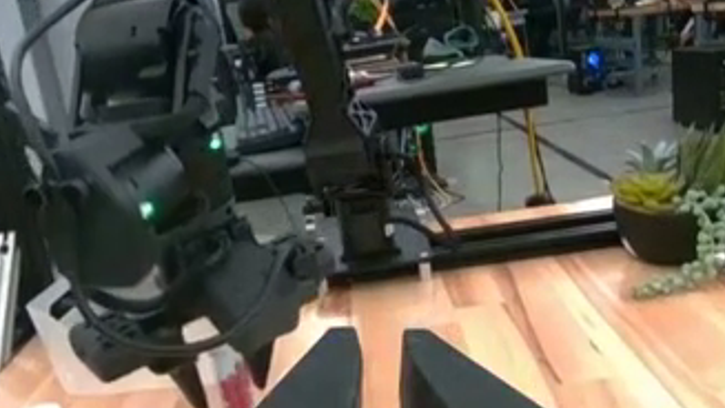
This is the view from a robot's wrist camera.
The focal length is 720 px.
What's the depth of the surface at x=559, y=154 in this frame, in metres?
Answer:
3.970 metres
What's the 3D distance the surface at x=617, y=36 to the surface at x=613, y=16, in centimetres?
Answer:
15.8 centimetres
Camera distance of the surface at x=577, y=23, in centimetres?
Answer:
486.0 centimetres
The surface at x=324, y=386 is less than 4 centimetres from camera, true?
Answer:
no
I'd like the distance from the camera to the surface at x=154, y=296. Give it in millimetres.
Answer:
433 millimetres
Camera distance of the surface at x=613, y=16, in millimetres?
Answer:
4778 millimetres
